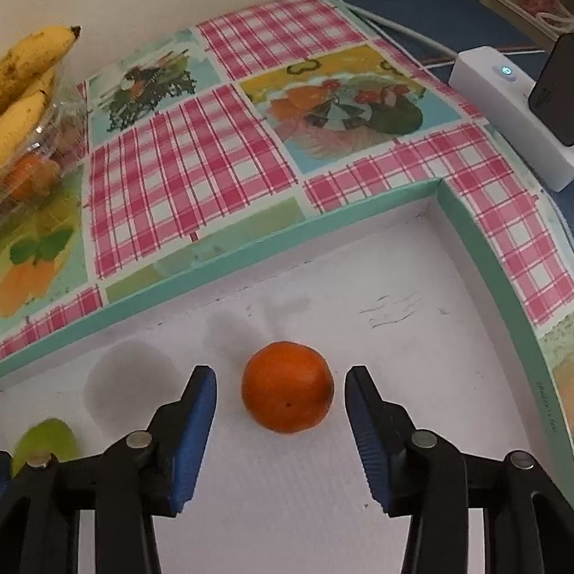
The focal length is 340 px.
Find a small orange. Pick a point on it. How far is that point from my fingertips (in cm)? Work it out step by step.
Where the fingertips would meet: pixel (280, 381), depth: about 12.9 cm
Small orange: pixel (287, 381), depth: about 11.5 cm
Ahead = object depth - fingertip depth = 11.5 - 12.9 = -1.4 cm
Right of the fingertips: about 0.2 cm
Down from the fingertips: about -0.4 cm
Straight-line distance = sqrt(ahead^2 + right^2 + down^2) = sqrt((-1.4)^2 + 0.2^2 + (-0.4)^2) = 1.5 cm
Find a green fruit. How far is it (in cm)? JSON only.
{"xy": [50, 436], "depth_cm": 12.1}
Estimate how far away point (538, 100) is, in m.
0.136
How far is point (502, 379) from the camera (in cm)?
12.8
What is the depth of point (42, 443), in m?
0.115
